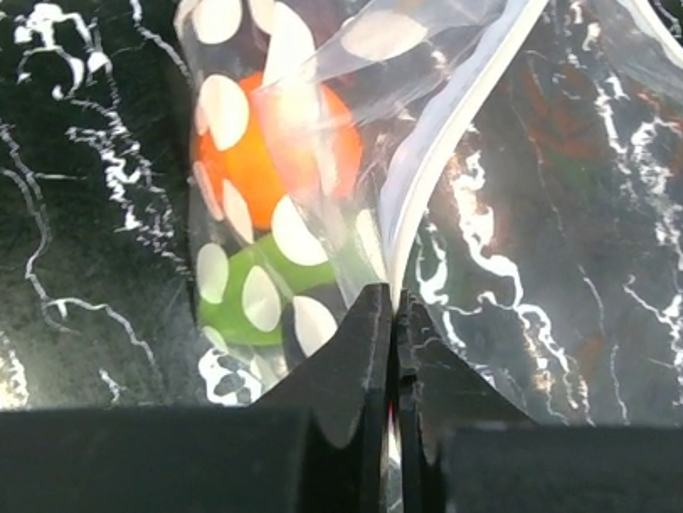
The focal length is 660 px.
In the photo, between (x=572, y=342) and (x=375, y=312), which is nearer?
(x=375, y=312)

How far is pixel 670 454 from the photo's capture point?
0.033 metres

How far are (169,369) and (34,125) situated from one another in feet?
0.450

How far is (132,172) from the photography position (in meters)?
0.340

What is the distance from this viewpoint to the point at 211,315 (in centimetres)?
33.3

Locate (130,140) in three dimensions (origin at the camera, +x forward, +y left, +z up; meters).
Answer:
(0.338, 0.106, 0.059)

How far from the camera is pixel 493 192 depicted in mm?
372

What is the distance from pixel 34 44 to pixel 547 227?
292 millimetres

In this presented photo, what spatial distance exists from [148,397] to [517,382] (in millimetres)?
210

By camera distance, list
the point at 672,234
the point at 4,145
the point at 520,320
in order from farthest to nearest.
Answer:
the point at 672,234 → the point at 520,320 → the point at 4,145

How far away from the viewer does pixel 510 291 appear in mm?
385

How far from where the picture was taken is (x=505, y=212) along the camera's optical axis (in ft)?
1.235

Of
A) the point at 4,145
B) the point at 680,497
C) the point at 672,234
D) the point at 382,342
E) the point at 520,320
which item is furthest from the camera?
the point at 672,234

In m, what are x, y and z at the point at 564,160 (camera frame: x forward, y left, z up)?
(0.384, -0.135, 0.058)

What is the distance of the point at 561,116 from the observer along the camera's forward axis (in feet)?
1.245

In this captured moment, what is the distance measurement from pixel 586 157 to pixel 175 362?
26.5 cm

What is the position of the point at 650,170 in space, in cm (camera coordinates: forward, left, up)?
(40.5, -20.0, 5.5)

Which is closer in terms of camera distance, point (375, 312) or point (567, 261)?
point (375, 312)

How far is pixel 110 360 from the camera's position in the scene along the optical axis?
0.343m

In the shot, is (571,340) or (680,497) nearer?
(680,497)

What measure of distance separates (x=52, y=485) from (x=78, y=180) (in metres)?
0.324

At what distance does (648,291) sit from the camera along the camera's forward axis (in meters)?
0.417

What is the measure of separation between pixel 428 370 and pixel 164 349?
0.278 metres
